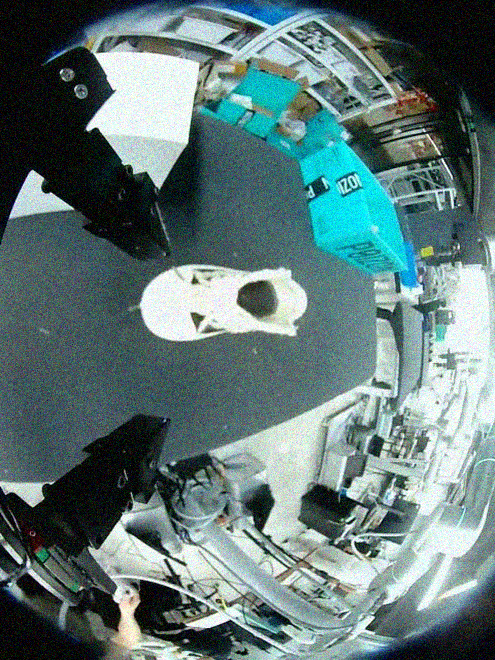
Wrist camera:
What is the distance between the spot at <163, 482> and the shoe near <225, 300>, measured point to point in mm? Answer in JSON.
{"estimate_mm": 1050}
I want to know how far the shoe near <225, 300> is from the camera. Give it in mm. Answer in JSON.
{"estimate_mm": 238}
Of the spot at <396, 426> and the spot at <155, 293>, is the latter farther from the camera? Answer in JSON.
{"estimate": false}
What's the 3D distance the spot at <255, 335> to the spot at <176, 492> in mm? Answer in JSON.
{"estimate_mm": 945}
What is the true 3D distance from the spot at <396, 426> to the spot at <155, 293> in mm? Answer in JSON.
{"estimate_mm": 3776}
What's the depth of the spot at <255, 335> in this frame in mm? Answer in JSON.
{"estimate_mm": 370}
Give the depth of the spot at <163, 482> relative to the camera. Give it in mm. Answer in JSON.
{"estimate_mm": 858}
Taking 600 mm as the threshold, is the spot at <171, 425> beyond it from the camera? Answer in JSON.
{"estimate": false}
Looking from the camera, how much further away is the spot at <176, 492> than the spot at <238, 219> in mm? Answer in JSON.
{"estimate_mm": 486}
